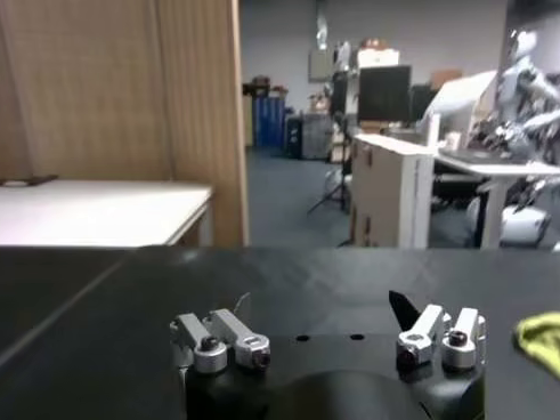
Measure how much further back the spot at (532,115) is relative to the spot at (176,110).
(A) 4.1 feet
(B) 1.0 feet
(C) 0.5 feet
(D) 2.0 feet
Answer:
(A) 4.1 feet
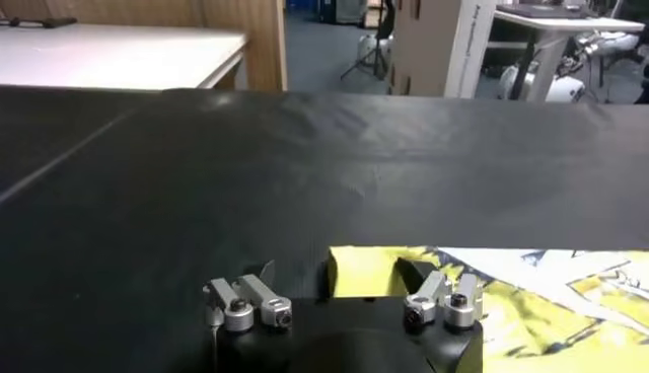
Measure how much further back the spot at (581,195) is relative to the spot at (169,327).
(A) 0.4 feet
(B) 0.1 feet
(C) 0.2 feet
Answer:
(A) 0.4 feet
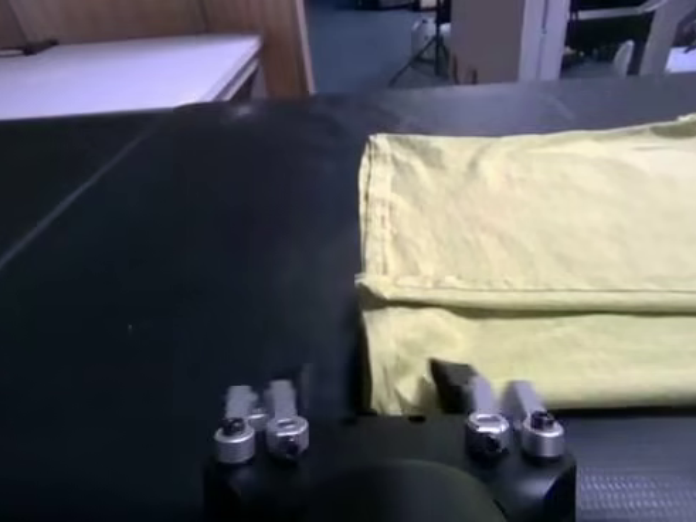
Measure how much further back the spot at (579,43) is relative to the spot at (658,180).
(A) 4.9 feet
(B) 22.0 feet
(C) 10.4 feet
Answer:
(C) 10.4 feet
